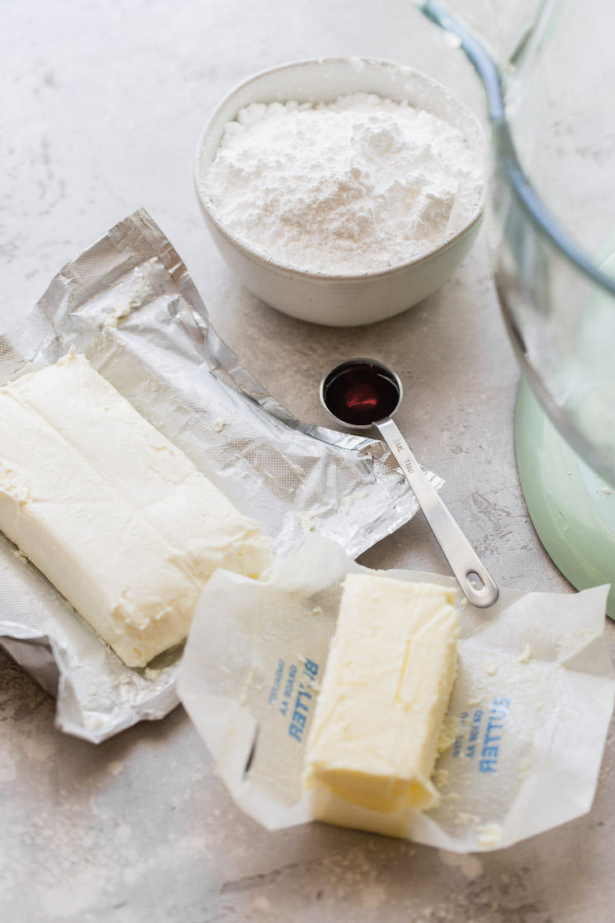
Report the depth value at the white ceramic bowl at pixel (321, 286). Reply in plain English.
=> Relative to the camera, the white ceramic bowl at pixel (321, 286) sits at a depth of 42.6 cm.
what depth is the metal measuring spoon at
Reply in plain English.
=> As far as I can tell, the metal measuring spoon is 44.3 cm from the camera.
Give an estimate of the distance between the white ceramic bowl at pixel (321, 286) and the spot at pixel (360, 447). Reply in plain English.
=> From the white ceramic bowl at pixel (321, 286) to the spot at pixel (360, 447) it is 5.7 cm.
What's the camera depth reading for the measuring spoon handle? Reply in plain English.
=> The distance from the camera to the measuring spoon handle is 40.7 cm.
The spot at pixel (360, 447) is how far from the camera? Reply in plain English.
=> As far as I can tell, the spot at pixel (360, 447) is 42.7 cm from the camera.
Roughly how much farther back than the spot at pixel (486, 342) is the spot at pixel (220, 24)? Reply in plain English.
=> In this image, the spot at pixel (220, 24) is behind the spot at pixel (486, 342) by roughly 9.4 cm.
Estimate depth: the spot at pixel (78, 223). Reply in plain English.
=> The estimated depth of the spot at pixel (78, 223) from the camera is 49.6 cm.
